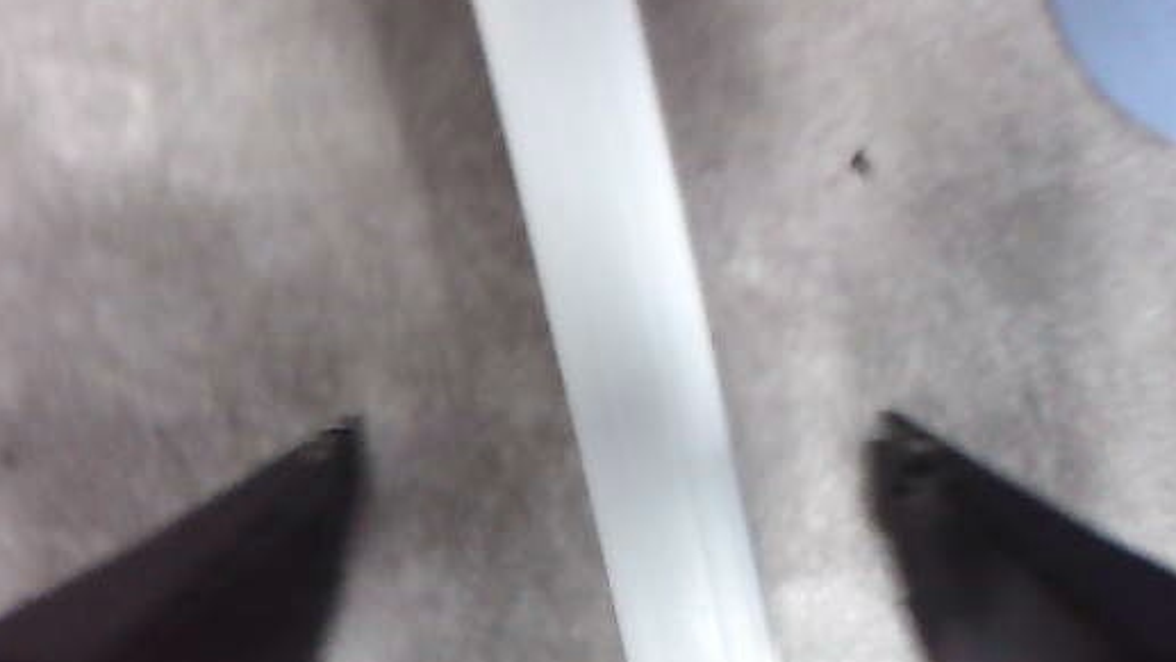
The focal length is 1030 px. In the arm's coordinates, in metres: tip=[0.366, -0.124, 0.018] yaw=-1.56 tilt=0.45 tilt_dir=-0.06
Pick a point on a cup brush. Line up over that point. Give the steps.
Cup brush: at (581, 221)
Where the gripper would land: (616, 451)
Error right in the image ≈ -0.005 m
Error up in the image ≈ 0.028 m
Image right, in the arm's axes = (cos(yaw), sin(yaw)) = (cos(-1.56), sin(-1.56)) = (0.011, -1.000)
Image up, in the arm's axes = (-sin(yaw), cos(yaw)) = (1.000, 0.011)
Move = error right × image right + error up × image up = -0.005 × (0.011, -1.000) + 0.028 × (1.000, 0.011) = (0.028, 0.005) m
Goal = tip + move = (0.366, -0.124) + (0.028, 0.005) = (0.394, -0.119) m
Length of the move = √(0.028² + 0.005²) = 0.028 m
Lined up to begin with (within 0.02 m)? 0.028 ≥ 0.02, so no
